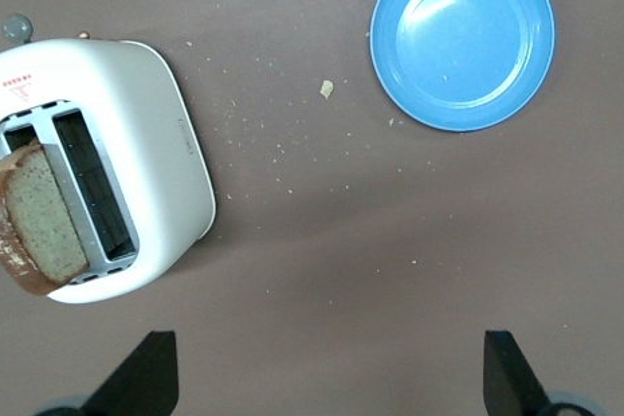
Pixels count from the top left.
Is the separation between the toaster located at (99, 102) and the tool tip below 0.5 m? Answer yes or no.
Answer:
yes
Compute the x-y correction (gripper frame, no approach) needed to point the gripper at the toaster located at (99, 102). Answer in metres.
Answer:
left by 0.204 m, then up by 0.074 m
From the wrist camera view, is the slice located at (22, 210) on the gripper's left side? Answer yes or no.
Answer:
yes
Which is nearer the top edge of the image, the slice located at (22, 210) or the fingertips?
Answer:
the slice located at (22, 210)
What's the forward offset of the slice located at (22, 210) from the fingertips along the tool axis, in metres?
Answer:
0.207 m
